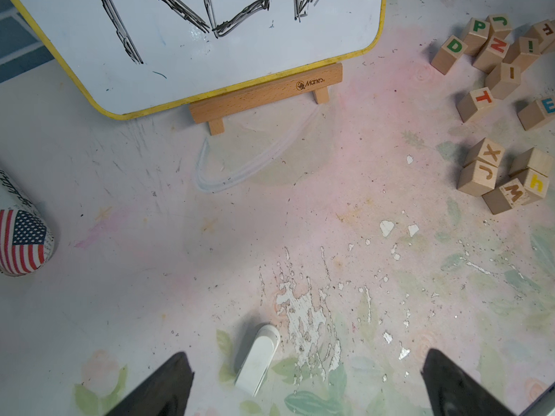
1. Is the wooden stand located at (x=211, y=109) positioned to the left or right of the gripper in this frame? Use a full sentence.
In the photo, the wooden stand located at (x=211, y=109) is found to the left of the gripper.
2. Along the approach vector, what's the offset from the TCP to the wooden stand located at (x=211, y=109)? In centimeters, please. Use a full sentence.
Along the gripper's pointing direction, the wooden stand located at (x=211, y=109) lies ahead of the fingertips by 24 centimeters.
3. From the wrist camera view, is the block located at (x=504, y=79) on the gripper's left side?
no
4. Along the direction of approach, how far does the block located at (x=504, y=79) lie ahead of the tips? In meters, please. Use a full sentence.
The forward offset of the block located at (x=504, y=79) from the gripper's fingertips along the gripper's axis is 0.31 meters.
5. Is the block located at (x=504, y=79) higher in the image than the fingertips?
Yes.
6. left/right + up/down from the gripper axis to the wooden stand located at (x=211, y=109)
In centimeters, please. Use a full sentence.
The sideways and vertical offset from the gripper's axis to the wooden stand located at (x=211, y=109) is 11 centimeters to the left and 7 centimeters up.
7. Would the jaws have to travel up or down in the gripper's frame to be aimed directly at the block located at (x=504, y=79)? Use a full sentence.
For pointing at the block located at (x=504, y=79), the required vertical shift in gripper coordinates is up.
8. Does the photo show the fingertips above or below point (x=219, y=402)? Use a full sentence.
The fingertips appear above point (x=219, y=402) in the photo.
